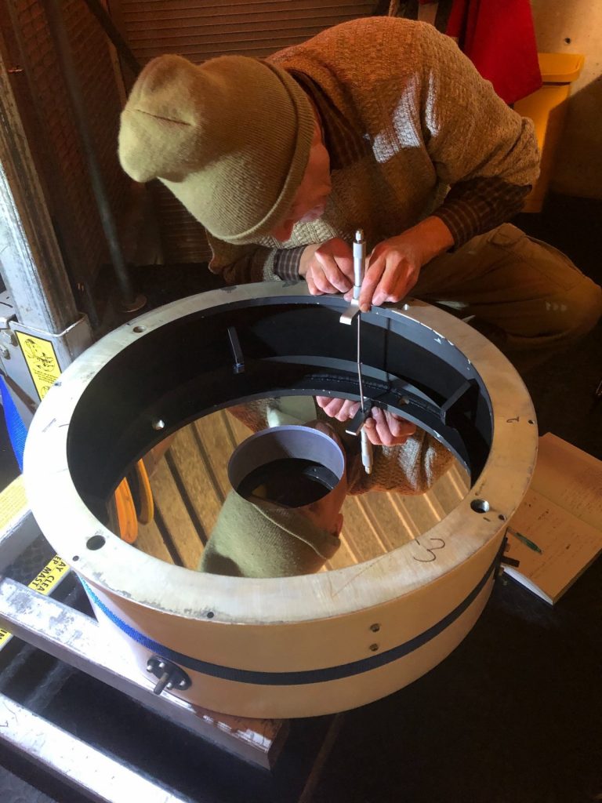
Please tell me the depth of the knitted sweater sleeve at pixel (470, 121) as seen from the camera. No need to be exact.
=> 5 feet
